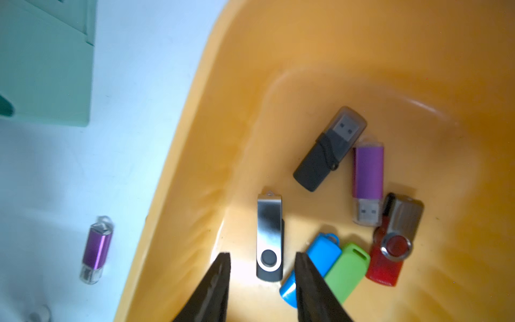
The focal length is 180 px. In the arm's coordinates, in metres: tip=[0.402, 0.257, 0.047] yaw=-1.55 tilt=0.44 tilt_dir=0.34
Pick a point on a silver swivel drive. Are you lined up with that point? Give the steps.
Silver swivel drive: at (269, 223)
Going straight down, the gripper lands at: (264, 236)
Gap right in the picture ≈ 0.004 m
Gap up in the picture ≈ 0.009 m
Picture right, in the arm's axes = (cos(yaw), sin(yaw)) = (cos(-1.55), sin(-1.55)) = (0.021, -1.000)
Picture up, in the arm's axes = (-sin(yaw), cos(yaw)) = (1.000, 0.021)
Move = gap right × picture right + gap up × picture up = 0.004 × (0.021, -1.000) + 0.009 × (1.000, 0.021) = (0.009, -0.004) m
New position = tip + move = (0.402, 0.257) + (0.009, -0.004) = (0.411, 0.253) m
Length of the move = √(0.009² + (-0.004)²) = 0.010 m
Lined up (within 0.02 m)? 0.010 < 0.02, so yes
